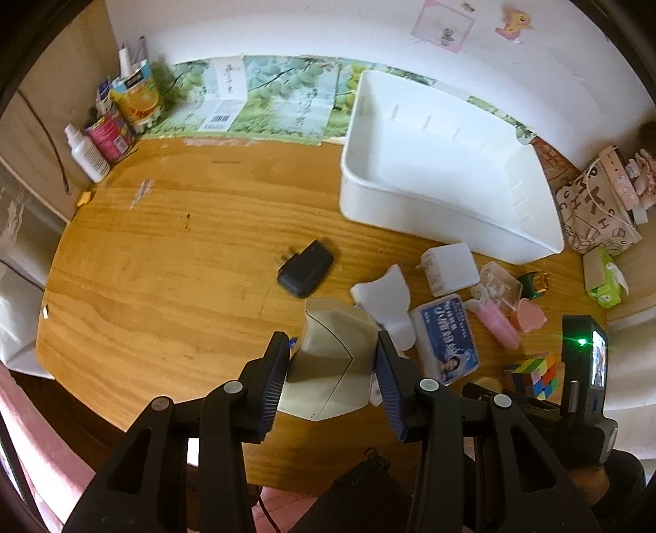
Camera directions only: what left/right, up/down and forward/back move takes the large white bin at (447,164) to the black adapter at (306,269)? left by 218mm; down by 175mm; back by 100mm
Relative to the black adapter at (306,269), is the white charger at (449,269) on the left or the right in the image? right
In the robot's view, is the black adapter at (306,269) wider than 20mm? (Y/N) Y
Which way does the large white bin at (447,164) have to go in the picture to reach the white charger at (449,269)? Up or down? down
